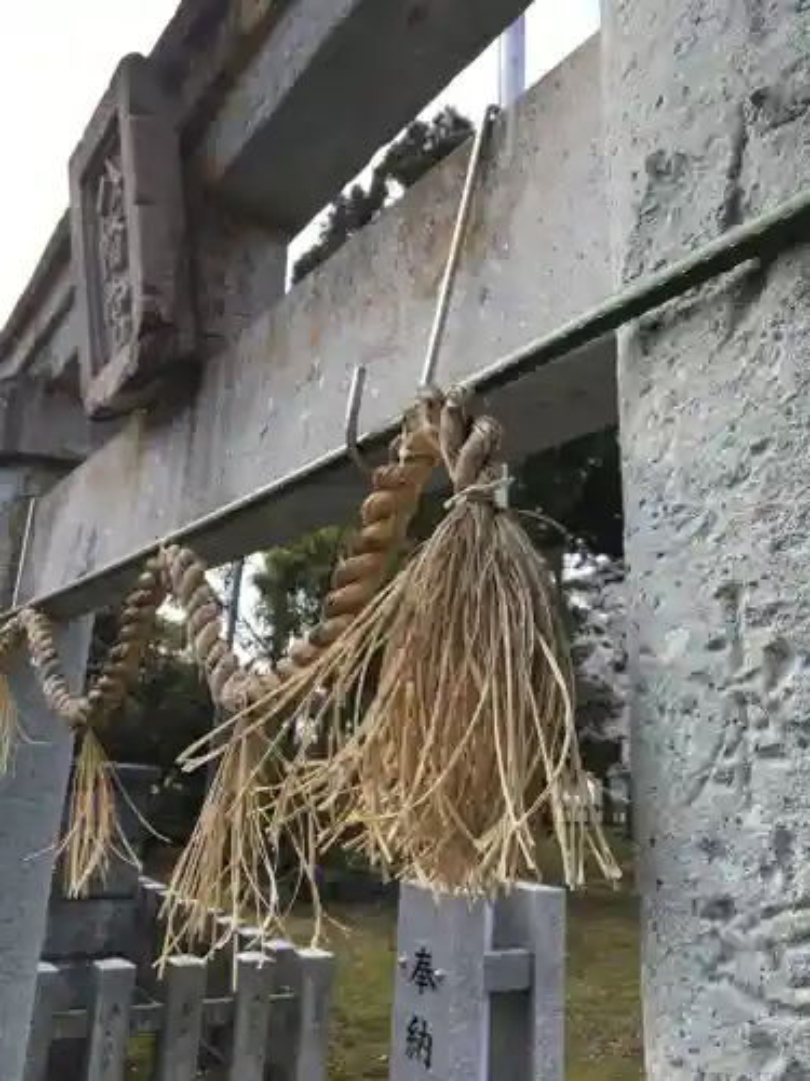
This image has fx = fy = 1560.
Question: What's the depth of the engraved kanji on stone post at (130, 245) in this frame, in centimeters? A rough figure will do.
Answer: 238 cm

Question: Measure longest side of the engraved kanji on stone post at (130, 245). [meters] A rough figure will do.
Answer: 0.55 m

